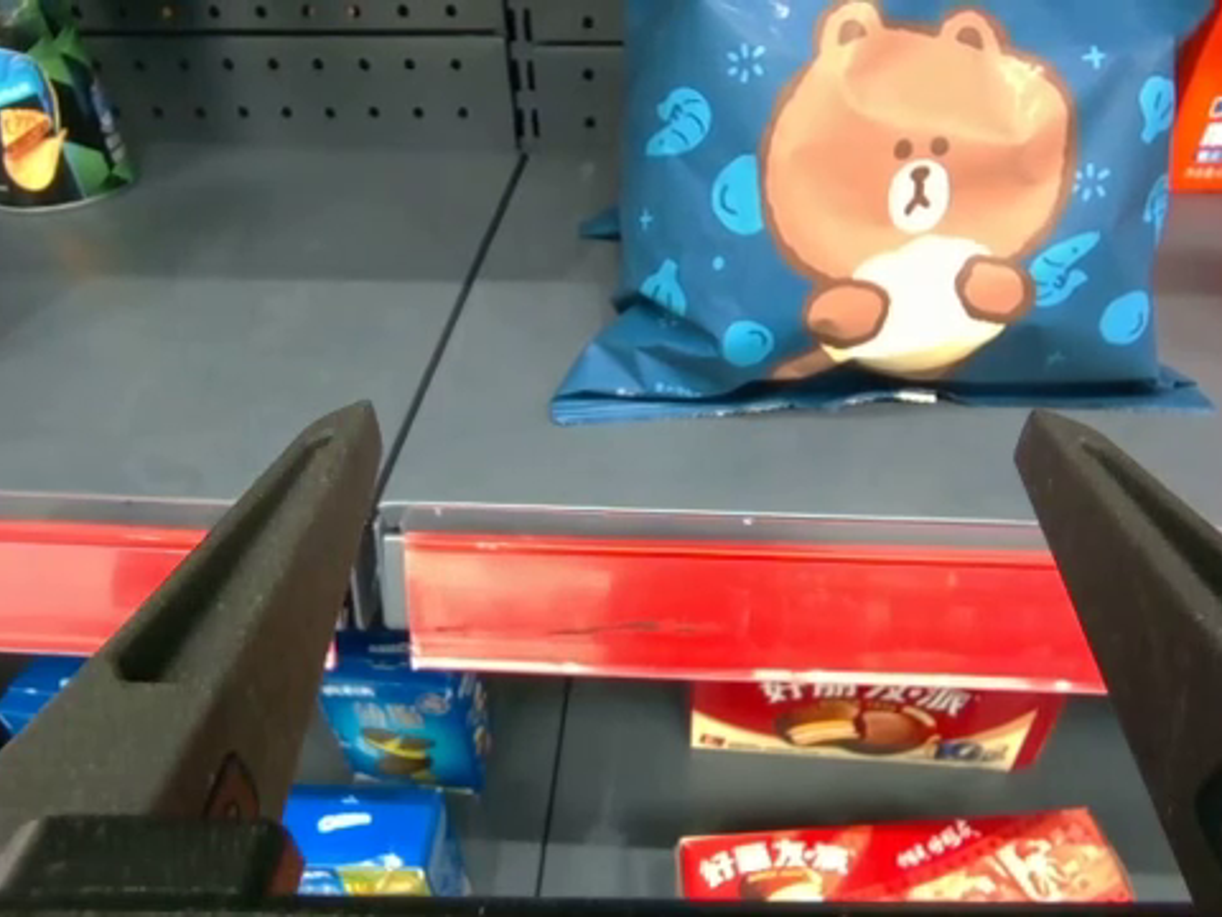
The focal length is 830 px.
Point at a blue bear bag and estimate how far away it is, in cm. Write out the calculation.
Position in the image: (905, 207)
Opposite edges: (619, 211), (1167, 211)
Apparent size = 1167 − 619 = 548 px
Real size ≈ 16.0 cm
Distance = focal length × real size ÷ apparent size = 830 × 16.0 ÷ 548 = 24.2 cm
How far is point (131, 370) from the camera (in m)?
0.30
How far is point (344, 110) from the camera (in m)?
0.47
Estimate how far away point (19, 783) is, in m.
0.06
